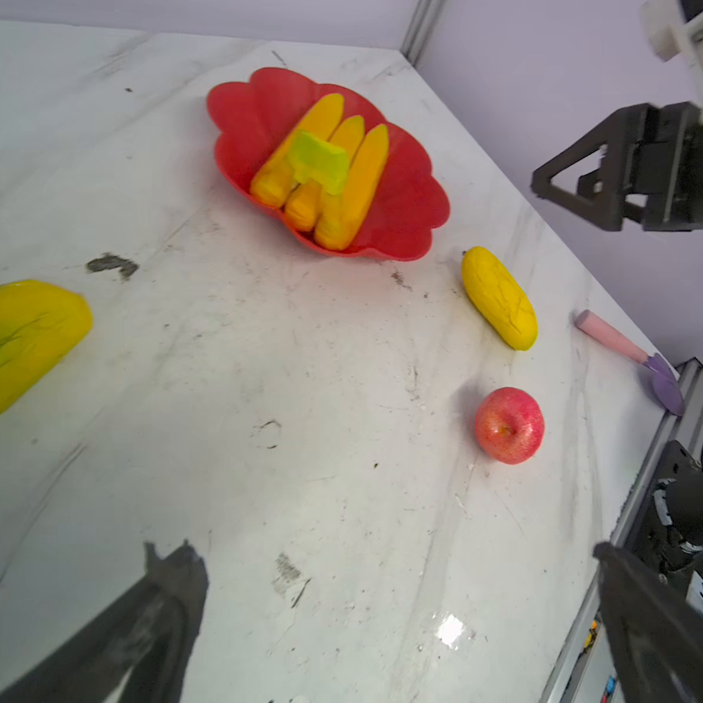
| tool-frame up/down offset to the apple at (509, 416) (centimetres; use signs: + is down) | +11.5 |
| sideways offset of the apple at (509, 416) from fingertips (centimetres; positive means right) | +9.4 |
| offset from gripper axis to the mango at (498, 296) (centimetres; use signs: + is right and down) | (+10.8, +6.0) |
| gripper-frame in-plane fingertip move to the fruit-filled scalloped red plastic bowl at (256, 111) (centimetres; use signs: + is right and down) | (-14.6, -10.8) |
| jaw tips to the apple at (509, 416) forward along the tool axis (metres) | 0.217 |
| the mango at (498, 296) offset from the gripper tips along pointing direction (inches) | 13.7 |
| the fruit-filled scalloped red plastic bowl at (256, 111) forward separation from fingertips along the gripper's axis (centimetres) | 40.3 |
